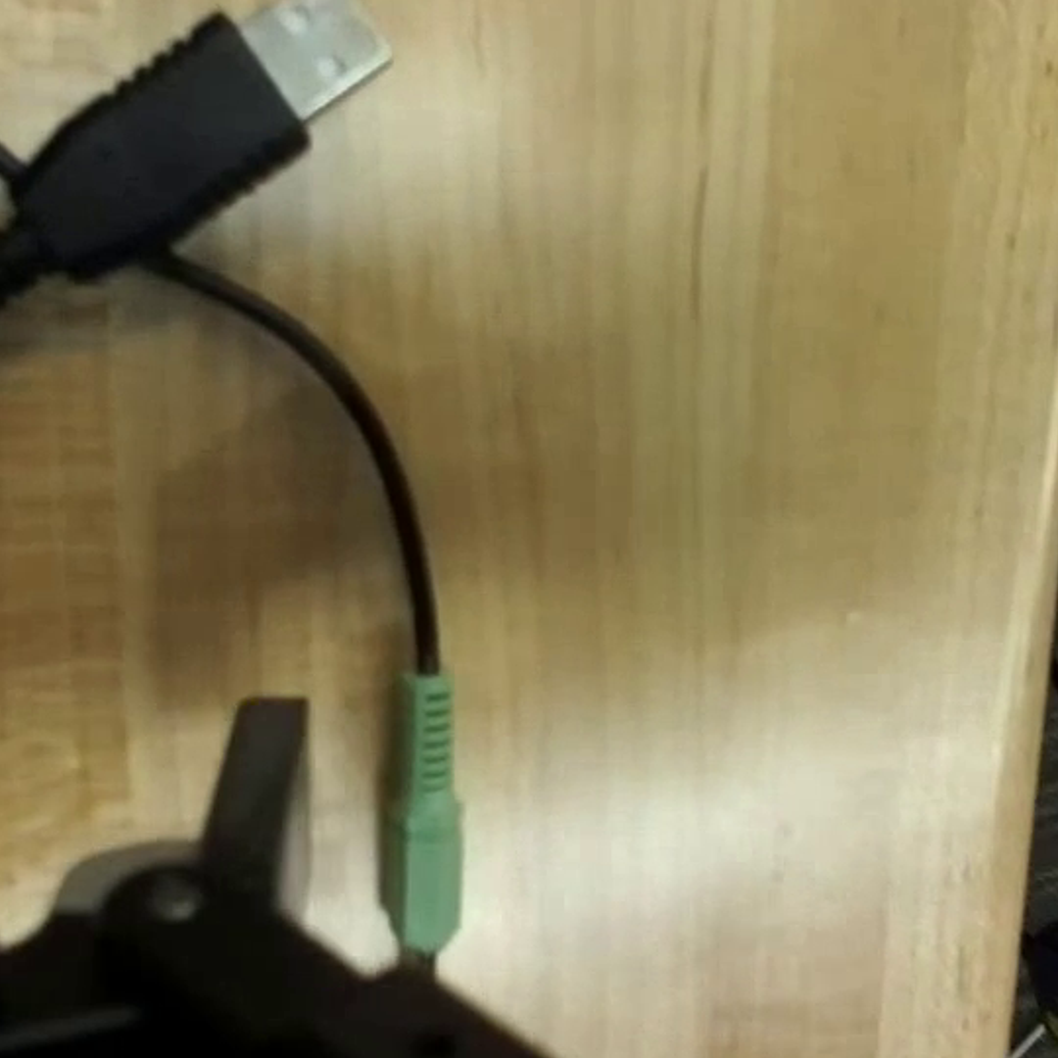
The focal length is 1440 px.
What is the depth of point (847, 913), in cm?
20.8
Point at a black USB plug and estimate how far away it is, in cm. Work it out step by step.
Pixel: (155, 157)
Edges: (98, 100), (192, 230)
Apparent size = √((192 − 98)² + (230 − 100)²) = 160 px
True size ≈ 1.6 cm
Depth = focal length × true size ÷ apparent size = 1440 × 1.6 ÷ 160 = 14.4 cm
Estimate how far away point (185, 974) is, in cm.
10.4
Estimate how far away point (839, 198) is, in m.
0.186
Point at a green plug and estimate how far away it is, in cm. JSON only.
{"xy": [426, 814], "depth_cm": 18.1}
